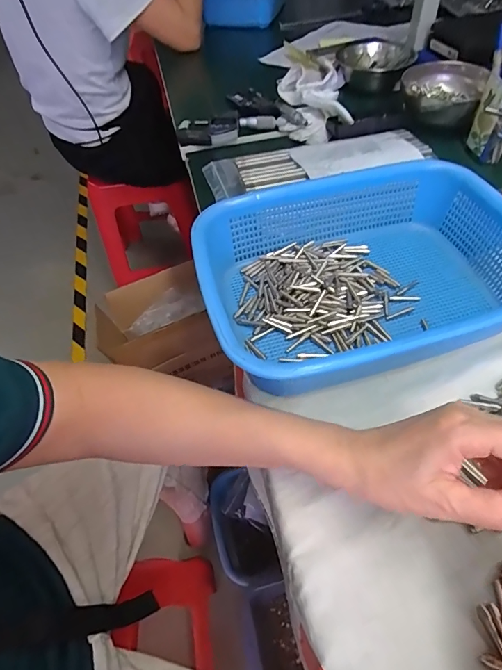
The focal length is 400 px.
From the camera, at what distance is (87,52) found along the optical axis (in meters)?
0.798

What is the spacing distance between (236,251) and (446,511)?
0.299m

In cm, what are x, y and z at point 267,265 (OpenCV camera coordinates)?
(1.8, -7.3, 41.5)

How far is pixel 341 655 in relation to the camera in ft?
0.754

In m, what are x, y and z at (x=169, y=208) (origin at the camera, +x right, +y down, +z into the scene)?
(-0.284, -0.443, 1.391)

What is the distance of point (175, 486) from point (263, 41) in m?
0.988

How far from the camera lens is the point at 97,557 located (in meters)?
0.471

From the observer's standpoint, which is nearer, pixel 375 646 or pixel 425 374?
pixel 375 646

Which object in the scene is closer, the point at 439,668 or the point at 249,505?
the point at 439,668

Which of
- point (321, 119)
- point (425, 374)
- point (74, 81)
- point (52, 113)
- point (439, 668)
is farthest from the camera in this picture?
point (52, 113)

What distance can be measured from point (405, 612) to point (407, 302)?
0.249m

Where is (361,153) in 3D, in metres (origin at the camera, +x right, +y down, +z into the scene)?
(0.144, -0.236, 0.502)

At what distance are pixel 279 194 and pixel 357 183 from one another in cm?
8.4

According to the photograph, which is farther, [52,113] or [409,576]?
[52,113]

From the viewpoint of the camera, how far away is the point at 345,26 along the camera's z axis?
2.853 ft

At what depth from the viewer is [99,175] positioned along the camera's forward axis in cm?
116.9

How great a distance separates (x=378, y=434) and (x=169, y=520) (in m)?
0.804

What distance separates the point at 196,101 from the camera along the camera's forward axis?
972mm

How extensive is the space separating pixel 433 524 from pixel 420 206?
315 mm

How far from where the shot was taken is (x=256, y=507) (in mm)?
918

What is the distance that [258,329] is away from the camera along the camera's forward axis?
0.366 m

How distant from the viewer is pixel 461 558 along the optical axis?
0.253m

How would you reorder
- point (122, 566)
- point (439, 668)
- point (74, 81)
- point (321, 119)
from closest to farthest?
1. point (439, 668)
2. point (122, 566)
3. point (321, 119)
4. point (74, 81)
